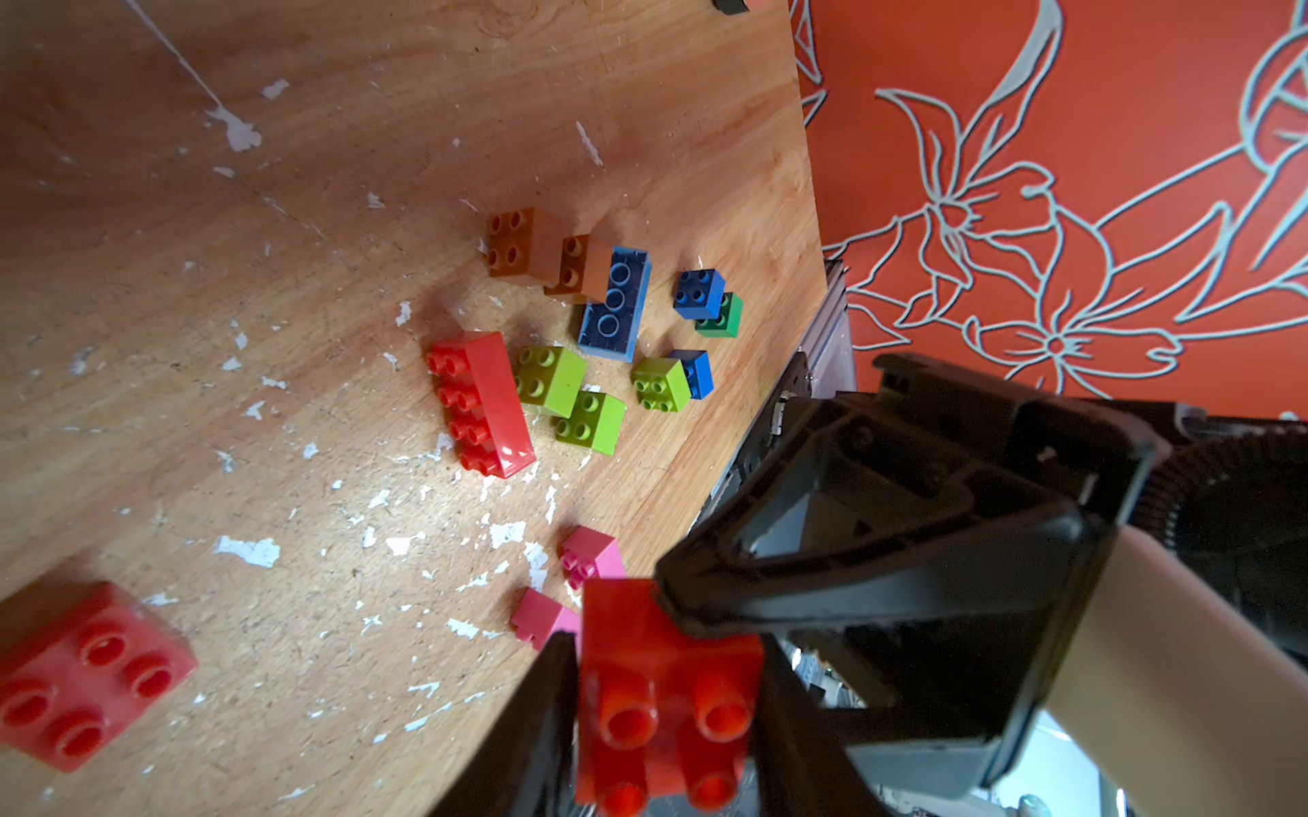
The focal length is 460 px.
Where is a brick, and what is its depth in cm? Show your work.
Pixel: (659, 706)
Endpoints: (579, 696), (756, 702)
Size in pixels = sqrt((756 - 579)**2 + (702 - 696)**2) = 177 px
Actual size ~ 3.0 cm
Distance = focal length * actual size / size in pixels = 460 * 3.0 / 177 = 7.8 cm
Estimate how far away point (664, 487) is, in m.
0.376
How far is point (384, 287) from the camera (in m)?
0.198
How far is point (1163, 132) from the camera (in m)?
0.471
